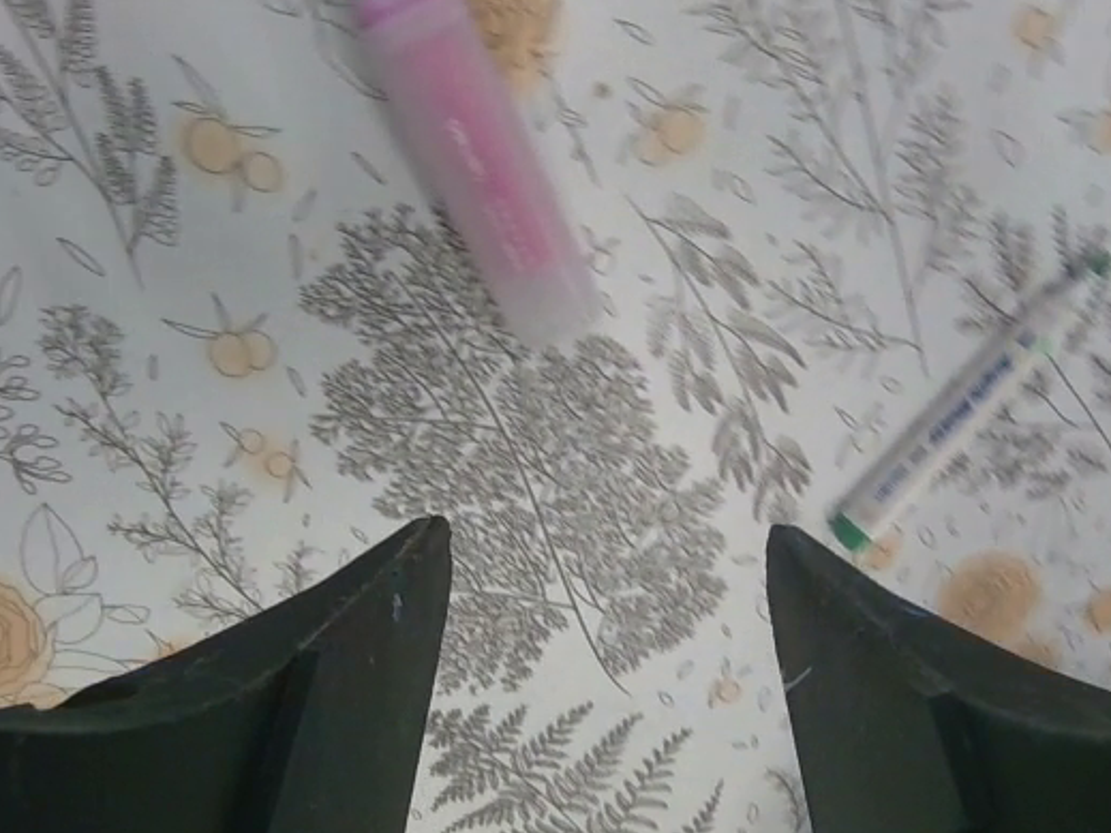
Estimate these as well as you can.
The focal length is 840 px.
Answer true or false: the white pen at 968,401 is to the right of the pink pen at 461,125.
Answer: True
With zero at the image's left edge, would a horizontal ruler reading at the pink pen at 461,125 exceed one at the white pen at 968,401?
Answer: No
Reading the picture upward from its lower edge, which comes last, the pink pen at 461,125 or the white pen at 968,401?
Answer: The pink pen
